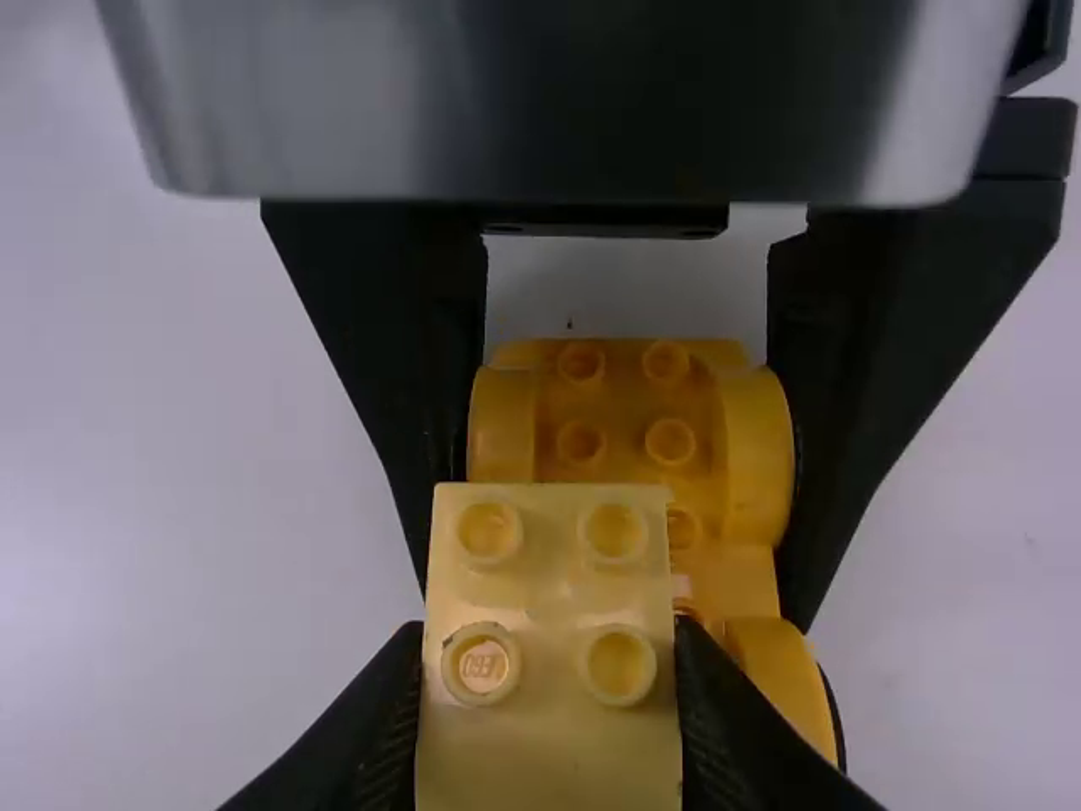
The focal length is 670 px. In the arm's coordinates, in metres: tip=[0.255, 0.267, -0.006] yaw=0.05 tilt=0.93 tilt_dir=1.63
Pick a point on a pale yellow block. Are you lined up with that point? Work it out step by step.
Pale yellow block: at (553, 576)
Where the gripper would land, going straight down: (547, 656)
Error right in the image ≈ 0.001 m
Error up in the image ≈ 0.008 m
Image right, in the arm's axes = (cos(yaw), sin(yaw)) = (cos(0.05), sin(0.05)) = (0.999, 0.050)
Image up, in the arm's axes = (-sin(yaw), cos(yaw)) = (-0.050, 0.999)
Move = error right · image right + error up · image up = 0.001 · (0.999, 0.050) + 0.008 · (-0.050, 0.999) = (0.001, 0.008) m
Goal = tip + move = (0.255, 0.267) + (0.001, 0.008) = (0.256, 0.275) m
Length of the move = √(0.001² + 0.008²) = 0.008 m
Lined up (within 0.02 m)? 0.008 < 0.02, so yes
